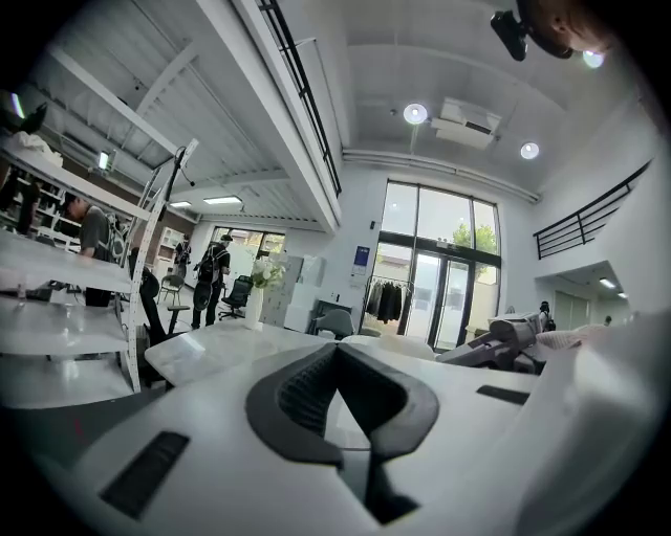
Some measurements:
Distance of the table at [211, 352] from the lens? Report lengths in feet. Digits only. 1.3
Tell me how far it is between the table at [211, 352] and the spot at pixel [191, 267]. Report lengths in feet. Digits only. 20.2
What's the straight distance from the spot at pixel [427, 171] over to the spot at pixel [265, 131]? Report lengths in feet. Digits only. 13.9
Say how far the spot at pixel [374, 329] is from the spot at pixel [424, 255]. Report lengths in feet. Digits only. 7.1
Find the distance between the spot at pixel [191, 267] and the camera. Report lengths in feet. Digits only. 14.6
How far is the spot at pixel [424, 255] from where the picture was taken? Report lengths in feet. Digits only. 11.9
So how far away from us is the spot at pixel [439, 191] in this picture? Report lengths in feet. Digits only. 12.7
